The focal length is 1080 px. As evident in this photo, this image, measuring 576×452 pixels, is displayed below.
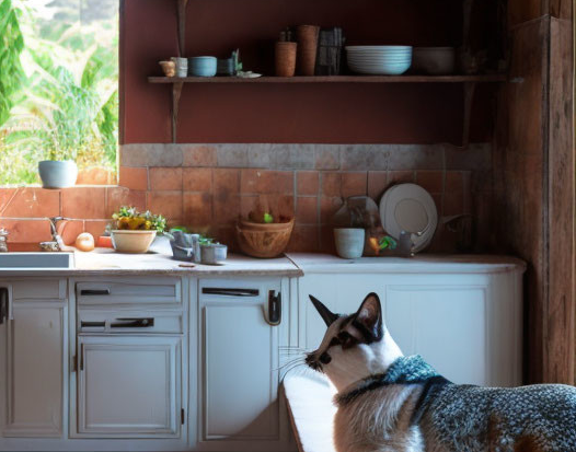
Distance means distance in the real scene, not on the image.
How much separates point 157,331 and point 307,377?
0.80m

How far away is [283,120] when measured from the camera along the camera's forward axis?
5.42 meters

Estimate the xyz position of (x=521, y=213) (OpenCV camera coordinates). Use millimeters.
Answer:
(1069, -55, 4973)

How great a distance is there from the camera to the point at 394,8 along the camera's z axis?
536 centimetres

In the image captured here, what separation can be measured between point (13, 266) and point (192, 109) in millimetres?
1172

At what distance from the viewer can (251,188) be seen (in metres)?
5.41

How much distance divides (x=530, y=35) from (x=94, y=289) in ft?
7.35

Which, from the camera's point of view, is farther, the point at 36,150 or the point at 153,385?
the point at 36,150

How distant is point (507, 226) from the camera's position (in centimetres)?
519

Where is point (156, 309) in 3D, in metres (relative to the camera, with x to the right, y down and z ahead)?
(-0.58, 0.36, 4.70)

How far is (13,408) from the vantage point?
4.66m

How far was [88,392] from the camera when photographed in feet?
15.4

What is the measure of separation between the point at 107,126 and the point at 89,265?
1.08m

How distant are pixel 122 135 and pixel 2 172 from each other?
68 cm

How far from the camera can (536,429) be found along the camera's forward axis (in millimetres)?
2697

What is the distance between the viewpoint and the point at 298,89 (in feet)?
17.7

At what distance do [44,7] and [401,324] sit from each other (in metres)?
2.48

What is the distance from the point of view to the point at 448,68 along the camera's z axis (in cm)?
523

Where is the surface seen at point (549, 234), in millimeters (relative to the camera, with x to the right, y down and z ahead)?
(1119, 38, 4661)

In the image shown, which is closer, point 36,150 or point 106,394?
point 106,394
